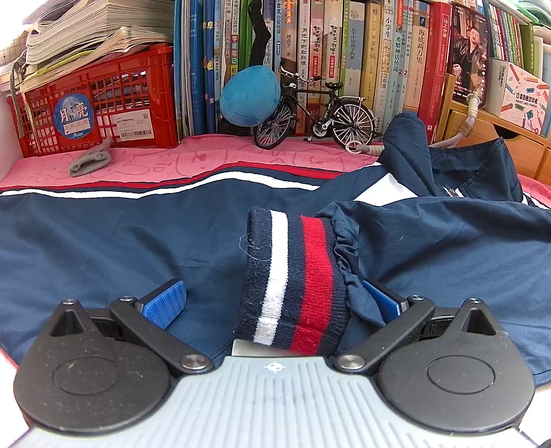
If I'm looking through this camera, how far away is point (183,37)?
about 24.7cm
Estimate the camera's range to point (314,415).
about 4.3cm
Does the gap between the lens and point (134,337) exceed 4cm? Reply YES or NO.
YES
